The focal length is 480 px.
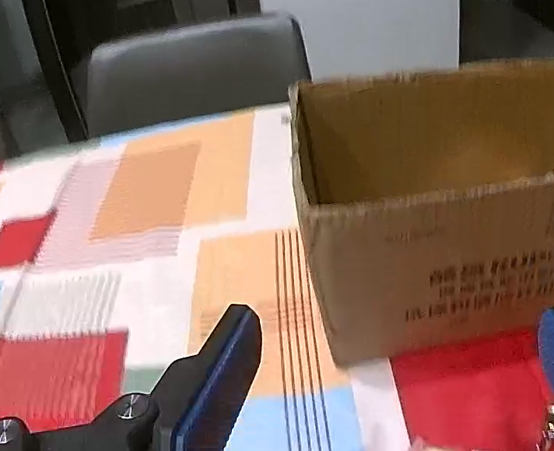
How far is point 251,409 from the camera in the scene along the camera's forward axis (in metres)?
0.330

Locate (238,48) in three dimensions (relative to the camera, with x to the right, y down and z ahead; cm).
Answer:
(-6.7, -26.4, 69.6)

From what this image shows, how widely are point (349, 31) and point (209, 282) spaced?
1.138m

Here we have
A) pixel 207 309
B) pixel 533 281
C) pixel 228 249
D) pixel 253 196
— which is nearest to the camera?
pixel 533 281

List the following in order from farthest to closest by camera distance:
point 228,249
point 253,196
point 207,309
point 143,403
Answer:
point 253,196 > point 228,249 > point 207,309 > point 143,403

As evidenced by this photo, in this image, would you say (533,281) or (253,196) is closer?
(533,281)

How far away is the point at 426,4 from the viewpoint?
127.0cm

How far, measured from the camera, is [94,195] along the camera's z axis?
58.3 cm

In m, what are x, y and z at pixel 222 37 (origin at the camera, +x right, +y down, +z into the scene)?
(-0.095, -0.282, 0.696)

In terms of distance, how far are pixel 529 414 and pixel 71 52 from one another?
3.691 metres

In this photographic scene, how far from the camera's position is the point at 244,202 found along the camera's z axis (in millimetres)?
511

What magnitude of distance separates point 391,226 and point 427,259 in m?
0.036

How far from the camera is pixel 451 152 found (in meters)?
0.378

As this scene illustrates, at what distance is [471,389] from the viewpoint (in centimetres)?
30.0

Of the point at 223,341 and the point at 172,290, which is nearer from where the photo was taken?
the point at 223,341

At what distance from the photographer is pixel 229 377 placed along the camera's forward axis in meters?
0.104

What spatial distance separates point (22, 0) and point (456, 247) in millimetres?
1636

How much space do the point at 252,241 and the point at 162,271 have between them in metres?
0.094

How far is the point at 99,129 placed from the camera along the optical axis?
0.749 m

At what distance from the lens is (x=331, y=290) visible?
27.6 cm

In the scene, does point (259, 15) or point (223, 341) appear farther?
point (259, 15)

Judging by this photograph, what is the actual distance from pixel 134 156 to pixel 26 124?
1362 mm

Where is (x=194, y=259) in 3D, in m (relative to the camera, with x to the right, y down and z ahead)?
(-0.081, 0.033, 0.461)
